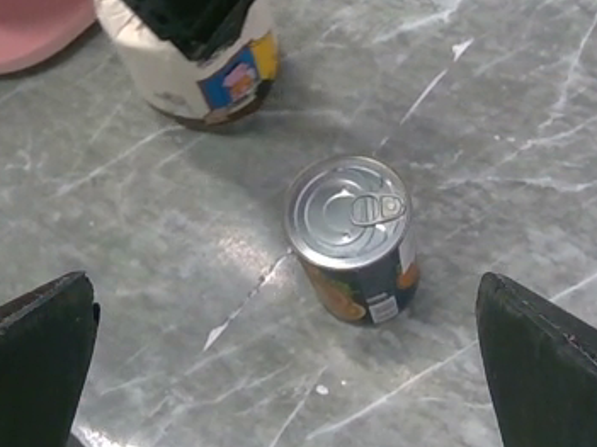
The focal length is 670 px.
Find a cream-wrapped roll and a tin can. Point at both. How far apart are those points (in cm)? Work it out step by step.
Cream-wrapped roll: pixel (220, 90), depth ≈ 49.9 cm
Tin can: pixel (349, 203), depth ≈ 38.3 cm
Difference across the image ≈ 12.3 cm
Depth difference = 49.9 - 38.3 = 11.6 cm
Total distance = √(difference across the image² + depth difference²) = √(12.3² + 11.6²) = 16.9 cm
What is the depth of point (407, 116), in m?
0.528
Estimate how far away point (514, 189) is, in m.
0.482
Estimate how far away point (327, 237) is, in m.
0.376
